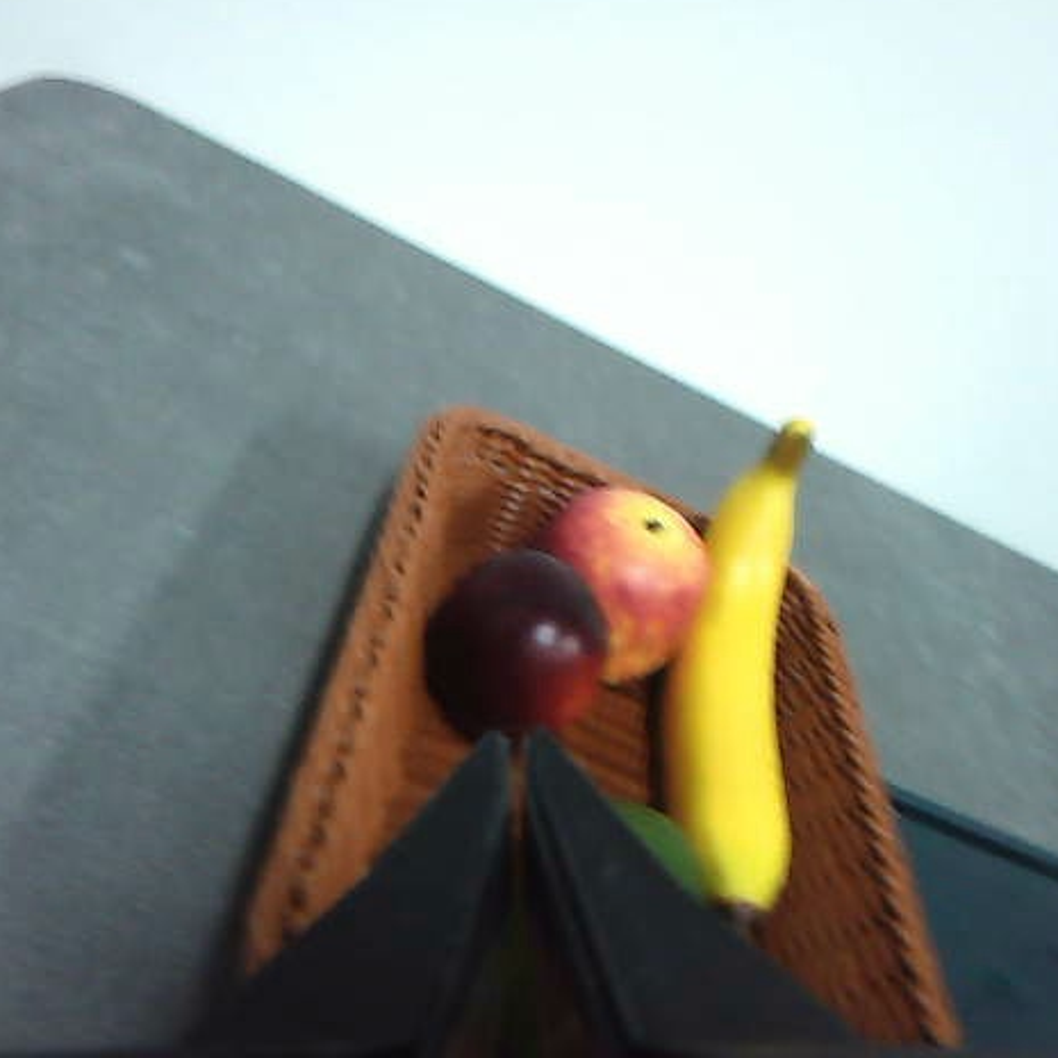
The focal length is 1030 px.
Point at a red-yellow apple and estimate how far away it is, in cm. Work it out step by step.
Position in the image: (640, 556)
Edges: (591, 489), (675, 650)
Size in the image = √((675 - 591)² + (650 - 489)²) = 182 px
True size ≈ 7.0 cm
Distance from the camera = focal length · true size / size in the image = 1030 · 7.0 / 182 = 39.6 cm
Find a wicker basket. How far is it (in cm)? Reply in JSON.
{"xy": [488, 478], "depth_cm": 43.4}
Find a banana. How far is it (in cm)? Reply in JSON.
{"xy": [720, 729], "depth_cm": 36.9}
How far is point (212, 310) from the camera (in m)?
0.518
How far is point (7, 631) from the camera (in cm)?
31.1
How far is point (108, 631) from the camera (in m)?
0.329
